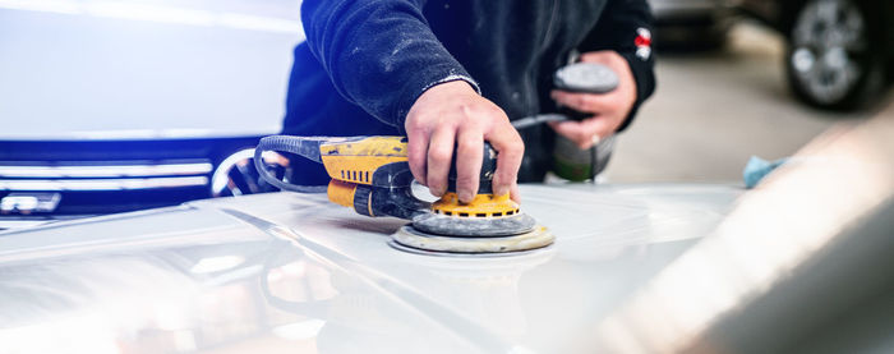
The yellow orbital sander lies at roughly 1109 mm from the camera.
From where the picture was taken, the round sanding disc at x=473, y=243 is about 1042 mm away.
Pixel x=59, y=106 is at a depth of 1022 mm.
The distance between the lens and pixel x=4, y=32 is 1022 mm.
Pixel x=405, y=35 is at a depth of 1139 mm.
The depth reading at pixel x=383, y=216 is 1143 mm.
